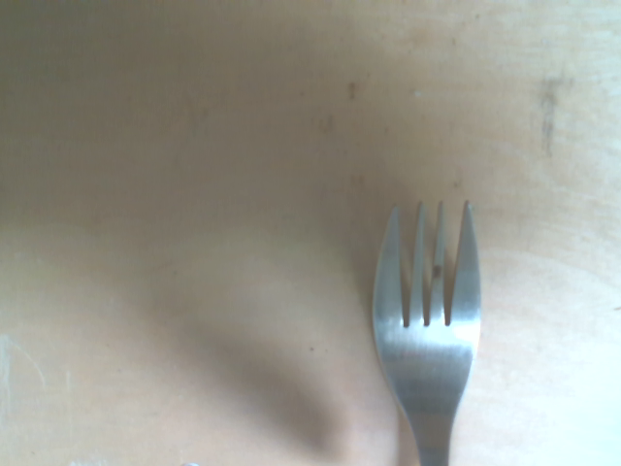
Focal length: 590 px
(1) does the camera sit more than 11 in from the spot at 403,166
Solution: no
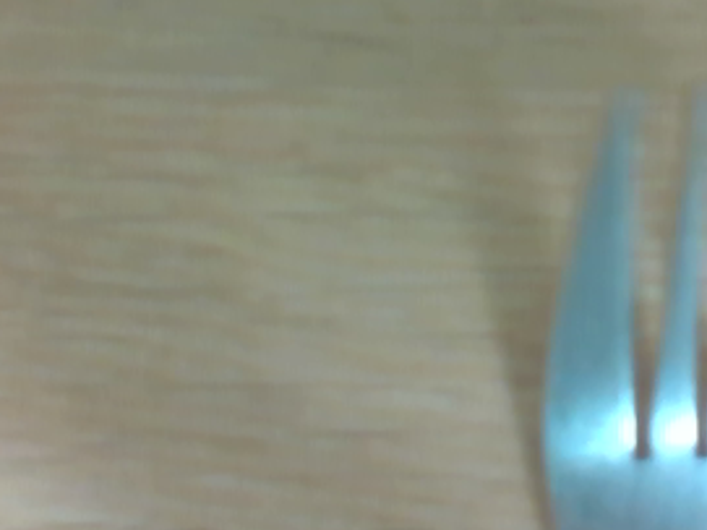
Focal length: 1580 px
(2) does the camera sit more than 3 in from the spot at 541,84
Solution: yes
